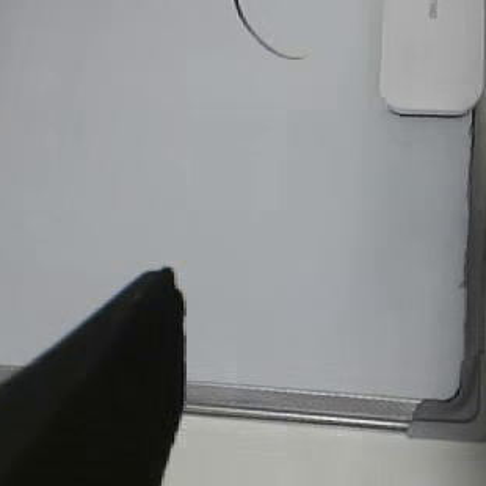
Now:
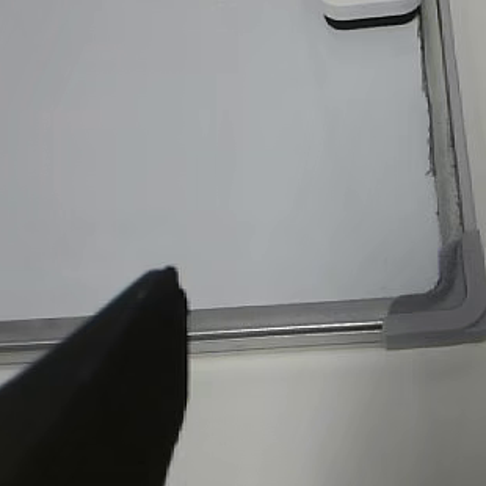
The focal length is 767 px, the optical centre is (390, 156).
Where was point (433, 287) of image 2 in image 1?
[452, 396]
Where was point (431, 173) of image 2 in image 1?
[464, 285]
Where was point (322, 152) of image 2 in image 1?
[371, 247]
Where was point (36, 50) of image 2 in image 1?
[123, 98]
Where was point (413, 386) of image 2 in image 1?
[427, 473]
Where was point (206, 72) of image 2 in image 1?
[274, 145]
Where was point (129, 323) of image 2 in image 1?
on the gripper
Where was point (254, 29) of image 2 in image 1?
[319, 100]
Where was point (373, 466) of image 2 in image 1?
out of view
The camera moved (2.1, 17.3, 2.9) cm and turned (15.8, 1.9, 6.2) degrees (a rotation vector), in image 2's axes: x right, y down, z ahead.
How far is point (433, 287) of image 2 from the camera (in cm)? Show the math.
Same point in image 1: (452, 396)
Lens distortion: small
Corrected for the turn = (452, 396) rotated by (-15.8, -1.9, -6.2) degrees = (475, 647)
Shift in y = 647 - 287 = 360 px
Pixels from centre = 647 - 156 = 491 px
Depth = (focal length * move down - pixels from centre * move ahead) / shift = (767 * 17.3 - 491 * 2.9) / 360 = (13269.1 - 1423.9) / 360 = 11845.2 / 360 = 32.9 cm
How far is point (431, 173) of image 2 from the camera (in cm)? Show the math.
Same point in image 1: (464, 285)
Lens distortion: small
Corrected for the turn = (464, 285) rotated by (-15.8, -1.9, -6.2) degrees = (471, 510)
Shift in y = 510 - 173 = 337 px
Pixels from centre = 510 - 156 = 354 px
Depth = (focal length * move down - pixels from centre * move ahead) / shift = (767 * 17.3 - 354 * 2.9) / 337 = (13269.1 - 1026.6) / 337 = 12242.5 / 337 = 36.3 cm
